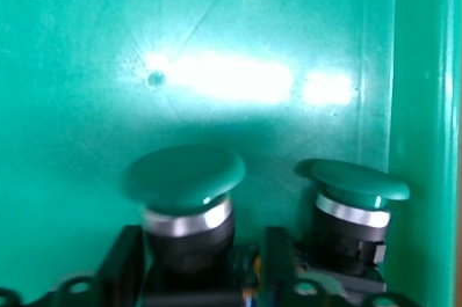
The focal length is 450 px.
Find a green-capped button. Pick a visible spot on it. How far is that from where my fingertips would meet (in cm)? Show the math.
Where the fingertips would meet: at (206, 253), depth: about 16.4 cm
Green-capped button: at (178, 180), depth: about 13.9 cm
Ahead = object depth - fingertip depth = 13.9 - 16.4 = -2.5 cm
Right of the fingertips: about -0.7 cm
Down from the fingertips: about -3.2 cm
Distance = sqrt(ahead^2 + right^2 + down^2) = sqrt((-2.5)^2 + (-0.7)^2 + (-3.2)^2) = 4.1 cm
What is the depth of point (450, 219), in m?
0.175
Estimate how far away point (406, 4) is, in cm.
19.6
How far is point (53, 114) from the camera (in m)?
0.201
